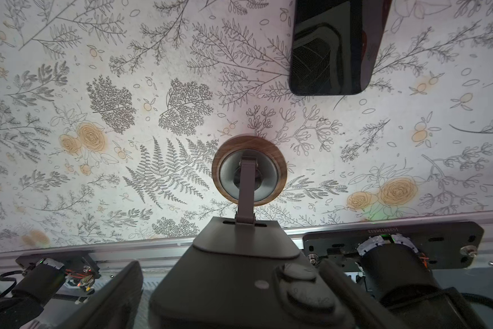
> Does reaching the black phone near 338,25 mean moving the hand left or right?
right
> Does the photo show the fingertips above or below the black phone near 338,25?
below
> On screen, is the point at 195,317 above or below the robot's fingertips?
below
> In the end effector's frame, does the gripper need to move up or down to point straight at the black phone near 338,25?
up
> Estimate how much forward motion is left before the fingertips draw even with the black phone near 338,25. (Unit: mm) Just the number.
127
